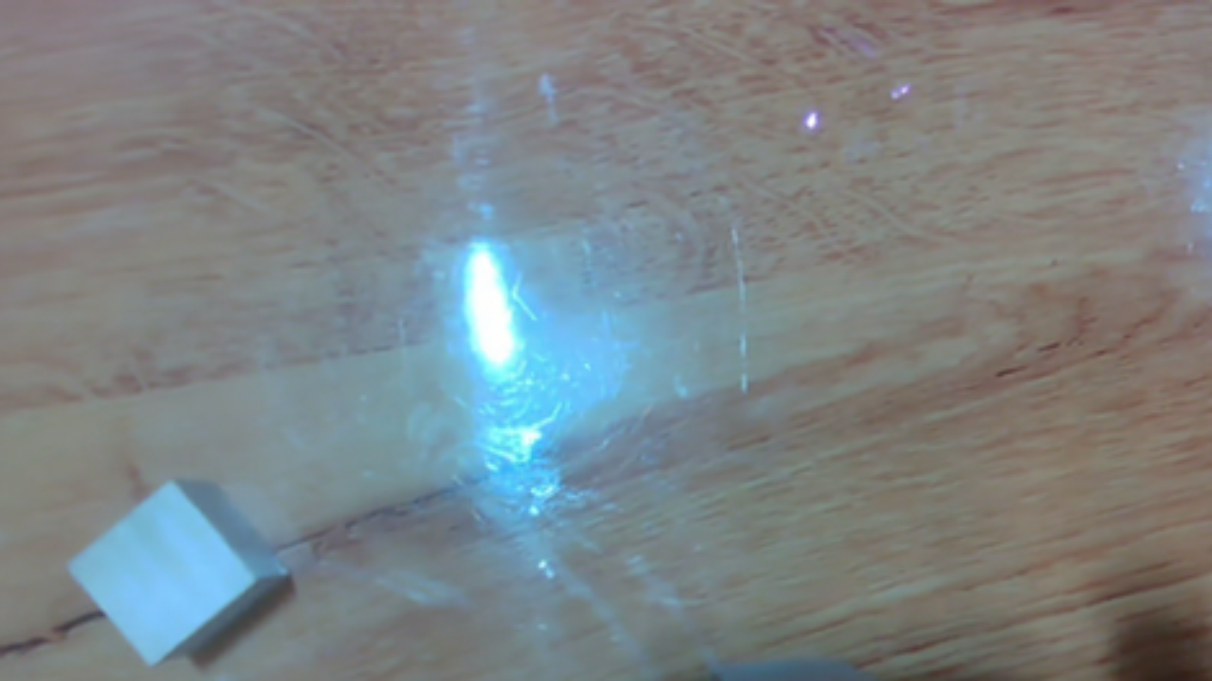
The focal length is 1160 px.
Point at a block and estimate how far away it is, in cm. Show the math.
Location: (179, 571)
Edges: (113, 625), (243, 518)
Size in pixels = sqrt((243 - 113)^2 + (625 - 518)^2) = 168 px
Physical size: about 3.7 cm
Distance from the camera = focal length * physical size / size in pixels = 1160 * 3.7 / 168 = 25.5 cm
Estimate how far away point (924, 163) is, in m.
0.298
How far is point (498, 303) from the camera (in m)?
0.293
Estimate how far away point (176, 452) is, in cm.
29.0
